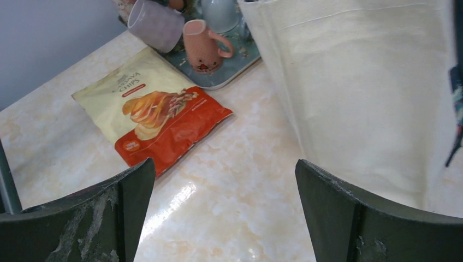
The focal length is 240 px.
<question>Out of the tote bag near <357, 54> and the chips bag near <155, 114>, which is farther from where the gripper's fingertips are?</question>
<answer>the chips bag</answer>
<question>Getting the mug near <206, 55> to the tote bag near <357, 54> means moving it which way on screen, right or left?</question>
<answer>right</answer>
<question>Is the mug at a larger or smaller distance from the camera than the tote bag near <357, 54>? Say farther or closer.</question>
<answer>farther</answer>
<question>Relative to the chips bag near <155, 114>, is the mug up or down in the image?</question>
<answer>up</answer>
